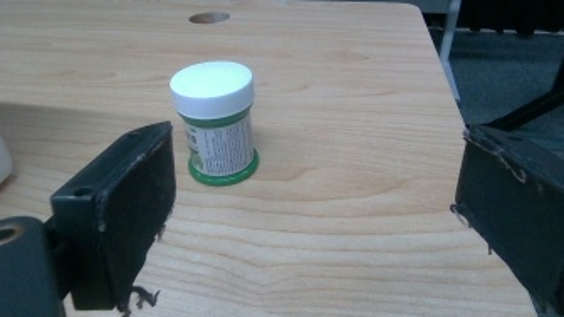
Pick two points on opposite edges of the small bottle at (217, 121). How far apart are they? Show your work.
Physical size: about 6.3 cm
Endpoints: (208, 63), (228, 184)
Apparent size = sqrt((228 - 208)^2 + (184 - 63)^2) = 123 px
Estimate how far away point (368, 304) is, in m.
0.135
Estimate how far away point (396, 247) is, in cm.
15.6
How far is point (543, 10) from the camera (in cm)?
195.7
